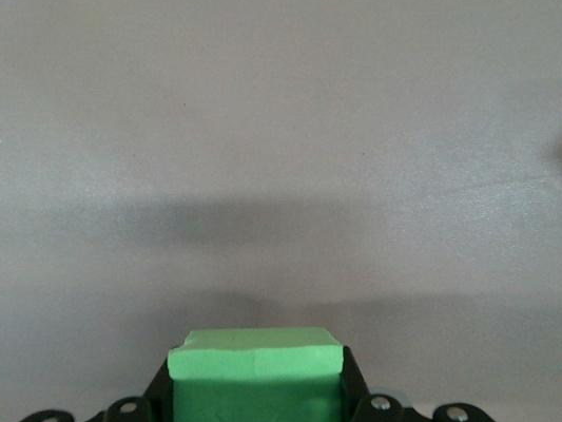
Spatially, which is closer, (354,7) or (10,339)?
(354,7)

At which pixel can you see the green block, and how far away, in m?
(255,399), 0.128 m

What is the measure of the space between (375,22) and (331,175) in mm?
97

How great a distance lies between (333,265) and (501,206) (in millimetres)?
105

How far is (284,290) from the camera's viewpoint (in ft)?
0.846

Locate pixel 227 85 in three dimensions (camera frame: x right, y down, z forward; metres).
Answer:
(-0.034, -0.080, 0.261)

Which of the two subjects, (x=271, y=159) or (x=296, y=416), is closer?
(x=296, y=416)

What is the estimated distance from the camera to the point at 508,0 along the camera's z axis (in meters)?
0.235

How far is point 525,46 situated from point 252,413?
245 mm

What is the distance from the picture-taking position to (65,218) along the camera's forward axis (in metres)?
0.280

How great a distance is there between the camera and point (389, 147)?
0.810 feet

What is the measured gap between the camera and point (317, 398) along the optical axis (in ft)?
0.421

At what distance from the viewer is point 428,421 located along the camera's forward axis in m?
0.111

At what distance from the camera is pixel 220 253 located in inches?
10.38

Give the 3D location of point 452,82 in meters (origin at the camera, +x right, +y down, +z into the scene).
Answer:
(0.102, -0.076, 0.241)

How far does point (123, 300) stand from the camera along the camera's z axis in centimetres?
27.4

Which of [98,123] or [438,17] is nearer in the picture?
[438,17]

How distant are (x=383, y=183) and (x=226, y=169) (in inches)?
3.89
